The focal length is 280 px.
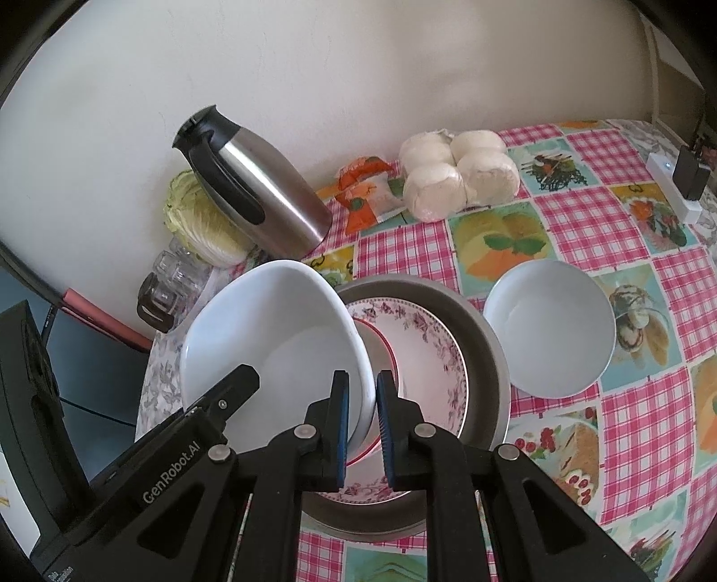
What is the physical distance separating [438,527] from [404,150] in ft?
1.271

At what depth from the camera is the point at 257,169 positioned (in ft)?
0.999

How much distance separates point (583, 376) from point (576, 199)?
232 millimetres

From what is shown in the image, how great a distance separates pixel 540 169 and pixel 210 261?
56.5 centimetres

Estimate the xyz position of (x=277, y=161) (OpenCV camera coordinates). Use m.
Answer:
(-0.109, -0.199, 0.325)

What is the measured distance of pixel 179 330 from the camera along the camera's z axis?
52.7cm

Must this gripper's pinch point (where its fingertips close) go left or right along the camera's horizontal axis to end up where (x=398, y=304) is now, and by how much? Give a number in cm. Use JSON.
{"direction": "right", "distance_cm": 3.4}

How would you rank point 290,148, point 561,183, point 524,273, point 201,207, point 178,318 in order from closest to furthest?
point 524,273 → point 561,183 → point 201,207 → point 290,148 → point 178,318

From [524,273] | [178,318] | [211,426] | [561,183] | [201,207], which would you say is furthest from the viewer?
[178,318]

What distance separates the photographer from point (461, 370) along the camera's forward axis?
0.182 m

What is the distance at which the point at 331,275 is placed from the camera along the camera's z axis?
369 mm

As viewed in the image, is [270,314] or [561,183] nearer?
[270,314]

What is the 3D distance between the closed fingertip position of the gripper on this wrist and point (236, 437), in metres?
0.084

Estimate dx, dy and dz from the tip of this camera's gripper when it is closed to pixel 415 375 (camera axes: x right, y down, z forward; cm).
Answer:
(4.8, 2.1, 9.6)

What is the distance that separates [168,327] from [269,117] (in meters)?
0.496

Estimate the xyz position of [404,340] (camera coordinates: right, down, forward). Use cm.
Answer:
(4.2, 2.9, 24.2)

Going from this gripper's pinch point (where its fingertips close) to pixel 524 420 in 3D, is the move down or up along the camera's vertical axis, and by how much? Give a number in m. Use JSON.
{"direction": "down", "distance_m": 0.059}

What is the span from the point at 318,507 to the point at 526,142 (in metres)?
0.532

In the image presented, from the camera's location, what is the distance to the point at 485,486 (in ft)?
0.200

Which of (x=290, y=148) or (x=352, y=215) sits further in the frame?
(x=290, y=148)

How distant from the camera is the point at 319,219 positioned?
15.96 inches

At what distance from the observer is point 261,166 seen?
306 millimetres

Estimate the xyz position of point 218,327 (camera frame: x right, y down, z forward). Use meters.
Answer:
(-0.081, 0.011, 0.146)

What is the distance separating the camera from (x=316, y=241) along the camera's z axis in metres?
0.411

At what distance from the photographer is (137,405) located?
1.038m

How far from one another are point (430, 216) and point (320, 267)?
0.552 feet

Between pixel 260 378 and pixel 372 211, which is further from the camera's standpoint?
pixel 372 211
